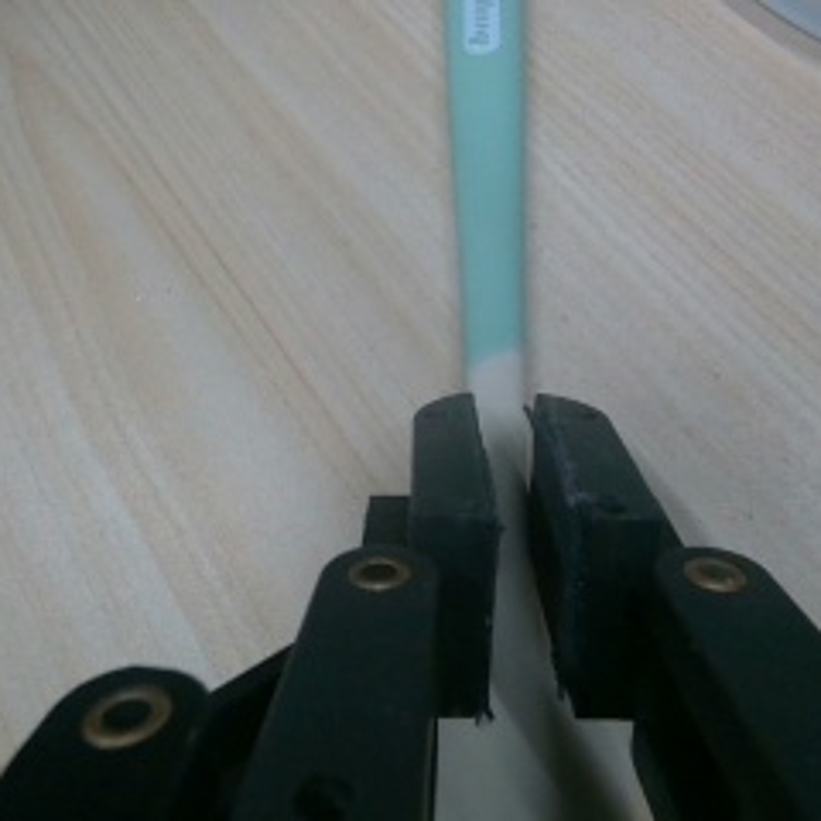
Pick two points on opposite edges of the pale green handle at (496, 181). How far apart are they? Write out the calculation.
True span: about 1.2 cm
Edges: (455, 183), (520, 181)
Span in the image = sqrt((520 - 455)^2 + (183 - 181)^2) = 65 px
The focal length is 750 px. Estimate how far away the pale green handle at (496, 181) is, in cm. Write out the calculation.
Distance = focal length * true span / span in the image = 750 * 1.2 / 65 = 13.8 cm
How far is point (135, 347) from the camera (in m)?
0.133
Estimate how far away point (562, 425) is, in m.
0.086
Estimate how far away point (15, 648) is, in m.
0.116
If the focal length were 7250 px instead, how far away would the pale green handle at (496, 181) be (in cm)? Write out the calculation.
Distance = focal length * true span / span in the image = 7250 * 1.2 / 65 = 133.8 cm
